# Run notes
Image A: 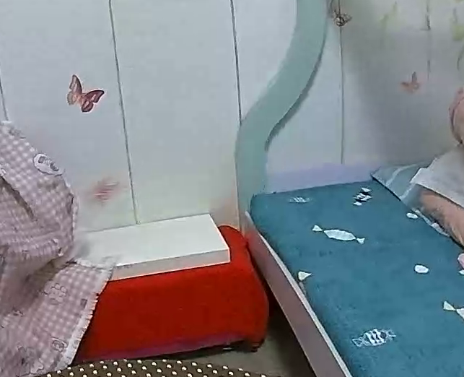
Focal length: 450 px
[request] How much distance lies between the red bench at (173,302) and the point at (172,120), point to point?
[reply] 0.61 metres
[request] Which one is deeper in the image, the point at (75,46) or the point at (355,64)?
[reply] the point at (355,64)
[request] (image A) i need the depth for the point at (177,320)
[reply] 1.34 metres
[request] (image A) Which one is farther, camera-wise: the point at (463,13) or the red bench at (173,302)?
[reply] the point at (463,13)
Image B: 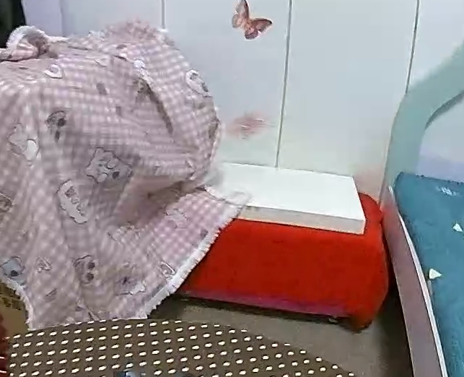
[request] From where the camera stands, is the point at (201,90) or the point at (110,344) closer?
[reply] the point at (110,344)
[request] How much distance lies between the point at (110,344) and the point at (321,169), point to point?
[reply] 1.25 metres
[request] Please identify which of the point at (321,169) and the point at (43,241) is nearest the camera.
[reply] the point at (43,241)
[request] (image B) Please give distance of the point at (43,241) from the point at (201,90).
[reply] 0.61 metres
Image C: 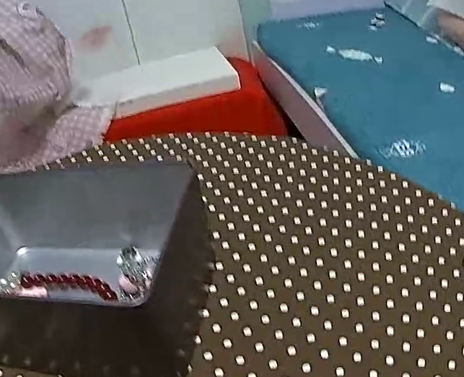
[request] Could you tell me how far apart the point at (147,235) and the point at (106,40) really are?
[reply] 1.31 metres
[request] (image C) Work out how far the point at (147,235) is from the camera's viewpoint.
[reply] 0.26 metres
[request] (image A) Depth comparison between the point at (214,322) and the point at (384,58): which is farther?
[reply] the point at (384,58)
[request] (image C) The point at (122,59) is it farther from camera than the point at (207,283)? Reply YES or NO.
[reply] YES
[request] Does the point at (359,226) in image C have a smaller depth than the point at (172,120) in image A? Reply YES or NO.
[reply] YES
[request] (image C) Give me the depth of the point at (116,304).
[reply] 0.16 metres
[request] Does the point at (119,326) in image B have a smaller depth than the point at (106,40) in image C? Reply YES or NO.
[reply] YES
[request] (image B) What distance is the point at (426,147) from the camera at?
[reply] 1.41 metres
